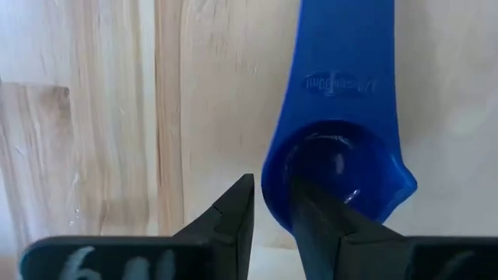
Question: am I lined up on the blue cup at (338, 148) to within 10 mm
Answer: no

